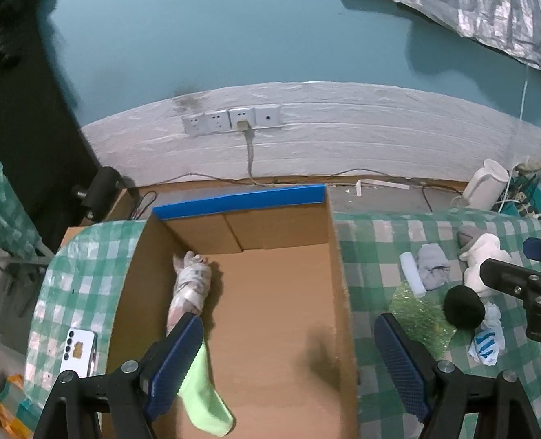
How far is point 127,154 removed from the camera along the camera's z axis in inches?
35.83

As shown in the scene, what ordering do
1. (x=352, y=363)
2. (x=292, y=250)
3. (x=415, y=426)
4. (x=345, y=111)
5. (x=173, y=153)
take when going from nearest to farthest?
(x=352, y=363)
(x=415, y=426)
(x=292, y=250)
(x=345, y=111)
(x=173, y=153)

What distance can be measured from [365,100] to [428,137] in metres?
0.280

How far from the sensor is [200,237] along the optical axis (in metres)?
0.338

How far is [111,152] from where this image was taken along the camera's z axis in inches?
35.31

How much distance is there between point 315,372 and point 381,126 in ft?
2.539

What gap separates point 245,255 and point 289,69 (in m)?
0.579

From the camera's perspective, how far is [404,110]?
2.225 feet

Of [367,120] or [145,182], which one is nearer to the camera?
[367,120]

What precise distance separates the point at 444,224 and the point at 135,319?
46.1 centimetres

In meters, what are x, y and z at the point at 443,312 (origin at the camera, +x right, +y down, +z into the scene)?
(0.236, 0.121, 0.264)

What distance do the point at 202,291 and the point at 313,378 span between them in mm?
167

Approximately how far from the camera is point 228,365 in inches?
10.21

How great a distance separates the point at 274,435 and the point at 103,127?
3.595 feet

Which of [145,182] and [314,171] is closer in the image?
[314,171]

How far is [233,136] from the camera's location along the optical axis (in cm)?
84.1

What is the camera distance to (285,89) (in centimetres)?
69.2

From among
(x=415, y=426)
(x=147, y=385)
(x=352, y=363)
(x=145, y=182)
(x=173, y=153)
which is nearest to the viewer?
(x=147, y=385)

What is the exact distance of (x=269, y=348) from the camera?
0.267 meters

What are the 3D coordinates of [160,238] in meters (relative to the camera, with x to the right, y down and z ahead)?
(-0.146, 0.022, 0.309)

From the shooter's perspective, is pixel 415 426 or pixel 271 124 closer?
pixel 415 426

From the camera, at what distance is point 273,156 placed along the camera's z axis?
2.951 ft

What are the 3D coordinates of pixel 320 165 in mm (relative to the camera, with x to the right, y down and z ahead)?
(183, -204, 910)
